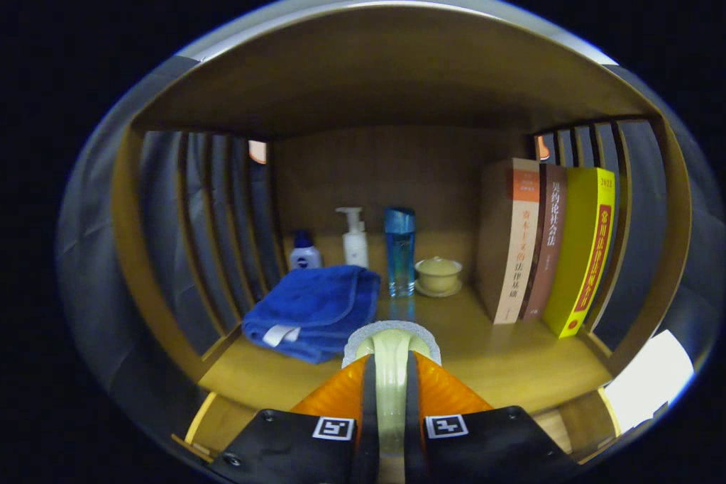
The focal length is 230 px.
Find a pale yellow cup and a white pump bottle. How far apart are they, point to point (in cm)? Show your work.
Pale yellow cup: at (436, 270), depth ≈ 41.2 cm
White pump bottle: at (355, 236), depth ≈ 44.0 cm
Gap across the image ≈ 16.8 cm
Depth gap = 44.0 - 41.2 = 2.8 cm
Distance = sqrt(gap across the image^2 + depth gap^2) = sqrt(16.8^2 + 2.8^2) = 17.0 cm
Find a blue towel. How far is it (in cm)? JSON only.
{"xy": [323, 299], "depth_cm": 30.3}
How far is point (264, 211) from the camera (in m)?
0.424
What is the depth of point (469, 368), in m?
0.253
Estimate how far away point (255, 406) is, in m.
0.186
